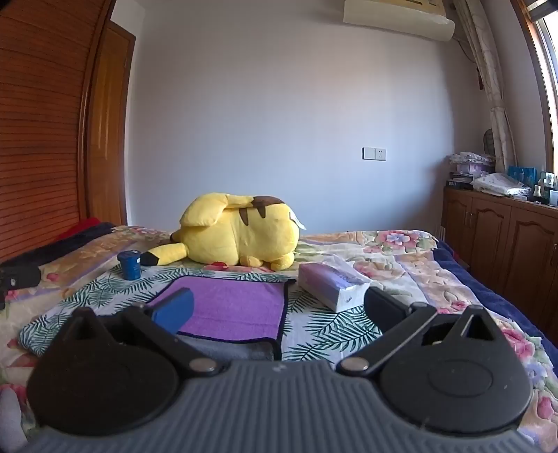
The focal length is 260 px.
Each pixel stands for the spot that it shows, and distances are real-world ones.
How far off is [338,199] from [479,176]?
3.345ft

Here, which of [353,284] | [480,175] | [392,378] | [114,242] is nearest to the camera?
[392,378]

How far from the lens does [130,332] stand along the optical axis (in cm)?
7.3

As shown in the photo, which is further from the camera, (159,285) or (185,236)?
(185,236)

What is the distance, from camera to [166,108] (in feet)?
5.625

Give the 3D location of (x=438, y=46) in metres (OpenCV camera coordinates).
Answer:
(1.265, -1.464, 1.390)

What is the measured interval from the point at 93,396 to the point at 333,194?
5.864ft

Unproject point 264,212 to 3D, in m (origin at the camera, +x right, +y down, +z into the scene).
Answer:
(-0.051, -0.051, 0.794)

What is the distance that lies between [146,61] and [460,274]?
2.514m

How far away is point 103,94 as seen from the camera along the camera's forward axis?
1390mm

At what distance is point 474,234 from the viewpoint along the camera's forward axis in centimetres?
126.2

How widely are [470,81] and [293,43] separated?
1.470 m

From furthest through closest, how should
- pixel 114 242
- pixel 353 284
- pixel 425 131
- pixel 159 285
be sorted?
pixel 425 131, pixel 114 242, pixel 159 285, pixel 353 284

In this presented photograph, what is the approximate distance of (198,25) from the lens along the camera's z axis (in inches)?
60.36

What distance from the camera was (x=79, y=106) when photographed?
2.478 feet

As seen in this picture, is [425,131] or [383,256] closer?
[383,256]

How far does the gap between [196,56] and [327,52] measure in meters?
0.997

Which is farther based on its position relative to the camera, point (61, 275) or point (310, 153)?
point (310, 153)

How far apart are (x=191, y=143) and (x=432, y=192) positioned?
1826 mm

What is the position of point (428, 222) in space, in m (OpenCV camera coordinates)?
(1.111, -0.047, 1.720)

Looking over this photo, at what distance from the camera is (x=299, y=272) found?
0.609 m

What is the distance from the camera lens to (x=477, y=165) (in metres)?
1.315

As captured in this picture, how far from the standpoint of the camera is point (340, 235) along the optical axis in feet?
3.448
